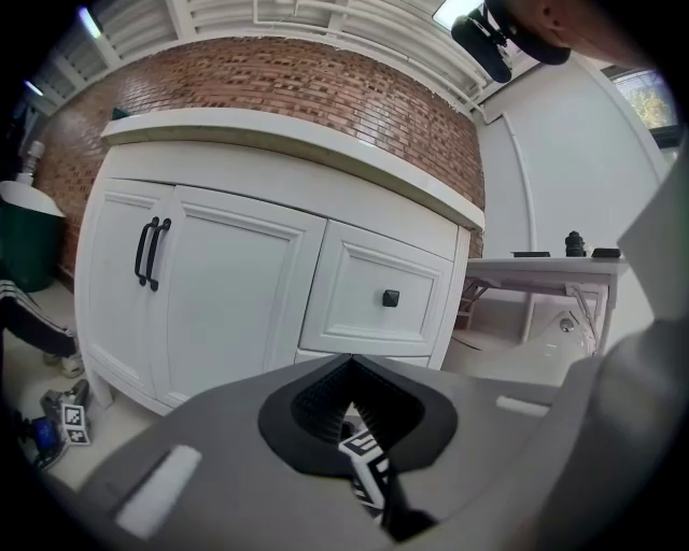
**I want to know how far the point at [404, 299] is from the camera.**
approx. 30.3 cm

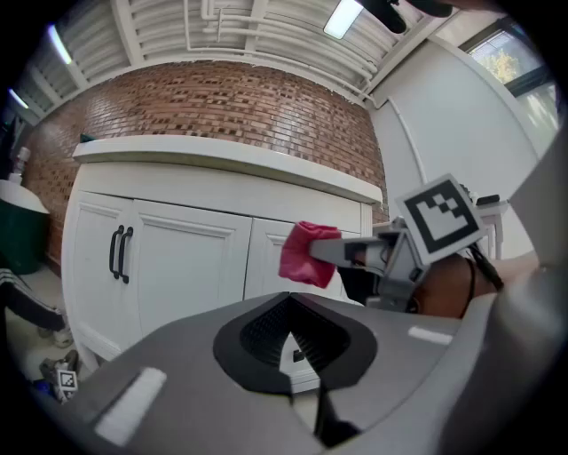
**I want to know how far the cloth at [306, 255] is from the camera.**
approx. 18.5 cm

